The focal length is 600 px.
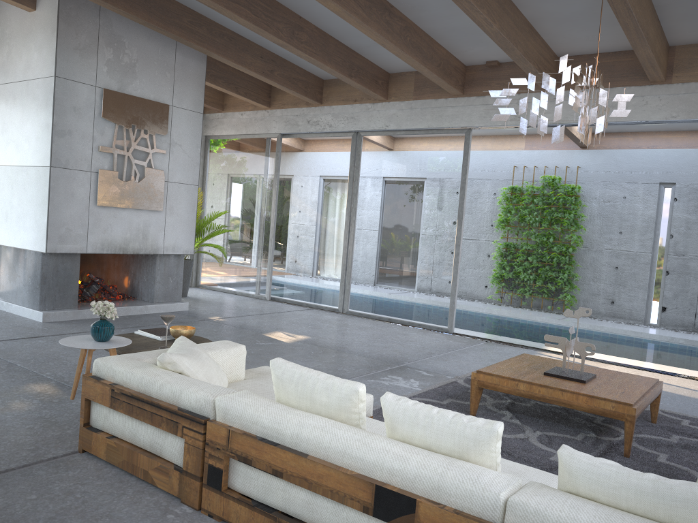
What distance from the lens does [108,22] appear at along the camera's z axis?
6.92 m

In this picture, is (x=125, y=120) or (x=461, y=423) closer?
(x=461, y=423)

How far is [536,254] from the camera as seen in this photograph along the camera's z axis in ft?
37.5

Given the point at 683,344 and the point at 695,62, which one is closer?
the point at 695,62

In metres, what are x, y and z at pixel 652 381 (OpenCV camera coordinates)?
(2.26, 0.90, 4.50)

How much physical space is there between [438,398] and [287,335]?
266 centimetres

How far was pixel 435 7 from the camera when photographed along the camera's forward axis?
6234mm

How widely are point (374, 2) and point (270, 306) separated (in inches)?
192

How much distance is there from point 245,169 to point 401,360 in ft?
17.6

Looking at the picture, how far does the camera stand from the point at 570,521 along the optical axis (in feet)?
5.88

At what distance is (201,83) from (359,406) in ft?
21.7

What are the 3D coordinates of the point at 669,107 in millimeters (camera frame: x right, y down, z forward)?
(3431, -1645, 6468)

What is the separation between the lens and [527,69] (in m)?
6.63

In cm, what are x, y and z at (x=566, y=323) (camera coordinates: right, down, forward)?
(372, 106, 1032)

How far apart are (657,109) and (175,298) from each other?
6.33m

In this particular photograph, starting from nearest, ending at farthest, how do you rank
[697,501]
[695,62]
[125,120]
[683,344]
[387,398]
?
[697,501] < [387,398] < [695,62] < [125,120] < [683,344]

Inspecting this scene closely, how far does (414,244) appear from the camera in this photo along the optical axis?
27.7 ft

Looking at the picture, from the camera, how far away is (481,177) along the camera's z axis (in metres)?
12.3

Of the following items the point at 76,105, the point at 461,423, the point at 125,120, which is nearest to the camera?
the point at 461,423

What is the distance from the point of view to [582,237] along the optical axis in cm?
1111

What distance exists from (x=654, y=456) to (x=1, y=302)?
698 centimetres

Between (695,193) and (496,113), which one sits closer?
(496,113)

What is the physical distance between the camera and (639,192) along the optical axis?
10547 mm
